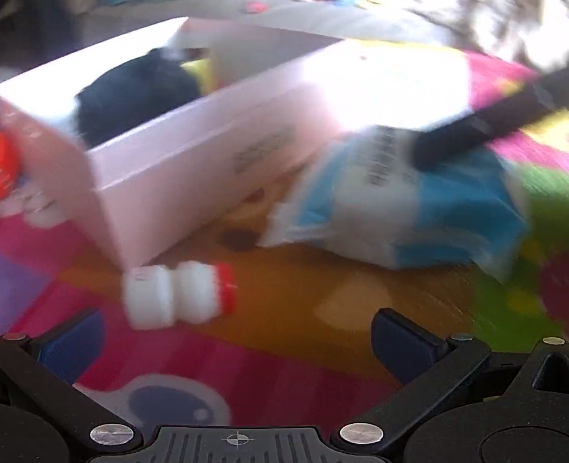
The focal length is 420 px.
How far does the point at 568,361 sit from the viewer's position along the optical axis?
79mm

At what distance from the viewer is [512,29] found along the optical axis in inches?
24.52

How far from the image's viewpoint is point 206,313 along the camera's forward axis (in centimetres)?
16.4

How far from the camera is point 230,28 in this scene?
327mm

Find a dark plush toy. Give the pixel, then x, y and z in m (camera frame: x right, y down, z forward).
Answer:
(136, 93), at (-0.088, -0.083, 0.235)

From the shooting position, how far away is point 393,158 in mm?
184

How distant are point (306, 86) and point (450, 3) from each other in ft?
3.102

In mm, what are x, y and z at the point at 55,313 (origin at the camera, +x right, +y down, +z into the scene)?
(-106, 40, 176)

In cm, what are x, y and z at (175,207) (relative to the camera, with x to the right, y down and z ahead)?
(-5.1, -1.1, 19.4)

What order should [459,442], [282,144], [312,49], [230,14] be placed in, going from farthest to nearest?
[230,14]
[312,49]
[282,144]
[459,442]

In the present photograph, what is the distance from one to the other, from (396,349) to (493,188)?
3.65 inches

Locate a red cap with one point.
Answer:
[226, 289]

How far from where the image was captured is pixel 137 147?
167mm

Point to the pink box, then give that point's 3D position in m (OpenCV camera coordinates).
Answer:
[177, 163], at (-0.048, -0.030, 0.184)

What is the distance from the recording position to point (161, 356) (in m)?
0.161

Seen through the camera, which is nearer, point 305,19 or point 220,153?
point 220,153

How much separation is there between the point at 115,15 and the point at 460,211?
163.9 centimetres

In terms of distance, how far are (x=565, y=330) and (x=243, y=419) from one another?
0.141 m

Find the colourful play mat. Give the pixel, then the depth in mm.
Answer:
[291,378], 152 mm

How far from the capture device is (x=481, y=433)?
2.37 inches

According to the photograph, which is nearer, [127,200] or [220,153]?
[127,200]
